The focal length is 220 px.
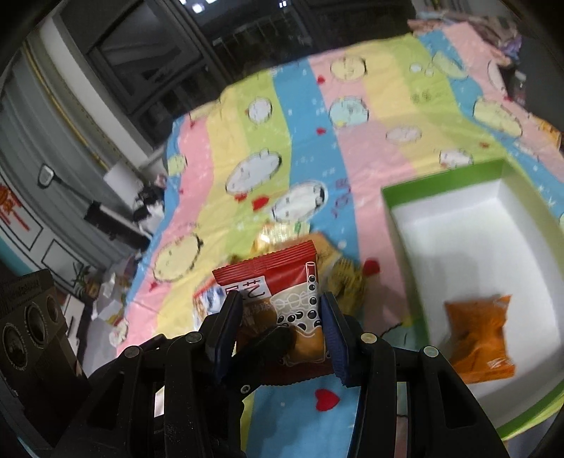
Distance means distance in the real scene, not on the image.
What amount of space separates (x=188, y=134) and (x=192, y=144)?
0.153 feet

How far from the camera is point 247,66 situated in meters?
0.95

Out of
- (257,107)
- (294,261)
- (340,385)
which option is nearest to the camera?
(294,261)

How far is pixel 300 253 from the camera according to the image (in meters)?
0.12

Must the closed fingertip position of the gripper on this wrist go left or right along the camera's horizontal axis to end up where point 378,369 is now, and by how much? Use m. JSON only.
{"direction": "right", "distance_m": 0.032}

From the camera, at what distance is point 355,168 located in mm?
374

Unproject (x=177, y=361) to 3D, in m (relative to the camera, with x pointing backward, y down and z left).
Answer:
(-0.061, 0.042, 0.036)

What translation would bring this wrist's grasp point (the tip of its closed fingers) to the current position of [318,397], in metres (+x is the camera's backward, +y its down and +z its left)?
(-0.048, 0.122, -0.037)

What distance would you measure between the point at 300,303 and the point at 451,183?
240mm

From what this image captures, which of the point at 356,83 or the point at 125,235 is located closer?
the point at 356,83

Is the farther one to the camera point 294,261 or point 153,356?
point 294,261

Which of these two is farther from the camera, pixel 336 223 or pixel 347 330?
pixel 336 223

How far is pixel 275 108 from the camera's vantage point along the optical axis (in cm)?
52.8

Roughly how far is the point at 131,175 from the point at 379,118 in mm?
1228

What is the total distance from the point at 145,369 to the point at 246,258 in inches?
11.78

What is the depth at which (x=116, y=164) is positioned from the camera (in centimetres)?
89.8

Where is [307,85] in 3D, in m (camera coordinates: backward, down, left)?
(-0.485, -0.429, -0.074)

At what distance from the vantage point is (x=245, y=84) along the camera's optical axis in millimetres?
541

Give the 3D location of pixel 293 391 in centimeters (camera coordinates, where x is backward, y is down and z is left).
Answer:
(-19.2, 16.0, -1.4)

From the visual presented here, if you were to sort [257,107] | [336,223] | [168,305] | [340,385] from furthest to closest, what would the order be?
[257,107] → [168,305] → [336,223] → [340,385]

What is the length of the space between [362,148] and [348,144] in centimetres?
3.9

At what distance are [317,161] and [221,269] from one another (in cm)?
38.6

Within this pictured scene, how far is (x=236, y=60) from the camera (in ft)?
3.00

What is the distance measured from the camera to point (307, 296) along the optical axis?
0.379 feet

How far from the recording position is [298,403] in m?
0.18

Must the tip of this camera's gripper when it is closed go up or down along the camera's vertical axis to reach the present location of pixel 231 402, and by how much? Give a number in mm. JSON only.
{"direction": "down", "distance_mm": 28}

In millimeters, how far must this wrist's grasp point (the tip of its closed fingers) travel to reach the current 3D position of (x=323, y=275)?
102
